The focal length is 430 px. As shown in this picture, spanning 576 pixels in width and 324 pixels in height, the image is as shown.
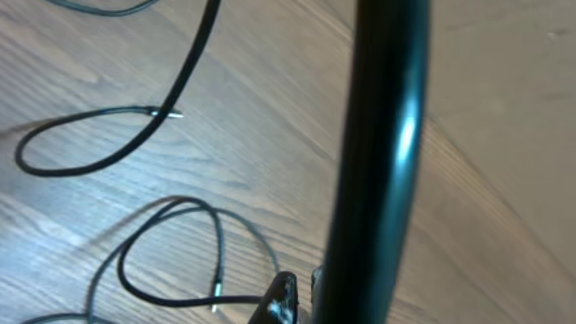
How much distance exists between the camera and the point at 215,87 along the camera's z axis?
0.456 m

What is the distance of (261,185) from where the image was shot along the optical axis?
48.5 centimetres

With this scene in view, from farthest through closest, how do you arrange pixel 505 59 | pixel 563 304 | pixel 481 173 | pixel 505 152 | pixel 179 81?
pixel 563 304, pixel 481 173, pixel 505 152, pixel 505 59, pixel 179 81

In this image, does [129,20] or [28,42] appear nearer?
[28,42]

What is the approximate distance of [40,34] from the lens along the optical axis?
368 mm

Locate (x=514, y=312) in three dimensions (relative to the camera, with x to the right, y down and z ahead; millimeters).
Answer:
(425, 283, 786)

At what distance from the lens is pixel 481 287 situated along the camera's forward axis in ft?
2.382

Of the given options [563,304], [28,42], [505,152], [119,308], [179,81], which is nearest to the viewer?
[28,42]

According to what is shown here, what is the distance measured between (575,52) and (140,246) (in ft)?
1.611

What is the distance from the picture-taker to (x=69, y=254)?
0.378 meters

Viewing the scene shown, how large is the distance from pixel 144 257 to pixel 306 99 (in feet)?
0.832

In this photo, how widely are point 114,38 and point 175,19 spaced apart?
0.215 ft

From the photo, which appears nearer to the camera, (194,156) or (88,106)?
(88,106)

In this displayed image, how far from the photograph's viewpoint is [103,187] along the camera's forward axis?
0.394 meters

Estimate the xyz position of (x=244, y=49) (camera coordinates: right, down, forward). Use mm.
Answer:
(-48, -126, 477)

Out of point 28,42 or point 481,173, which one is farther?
point 481,173

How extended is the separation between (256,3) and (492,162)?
46.2 centimetres

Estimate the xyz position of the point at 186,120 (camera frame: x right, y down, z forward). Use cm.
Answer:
(-10.2, -4.2, 43.8)

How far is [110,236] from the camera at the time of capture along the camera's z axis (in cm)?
39.6

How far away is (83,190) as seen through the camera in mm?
385

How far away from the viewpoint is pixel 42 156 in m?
0.368

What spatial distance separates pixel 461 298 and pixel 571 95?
1.209ft

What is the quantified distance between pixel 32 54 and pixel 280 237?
301 millimetres
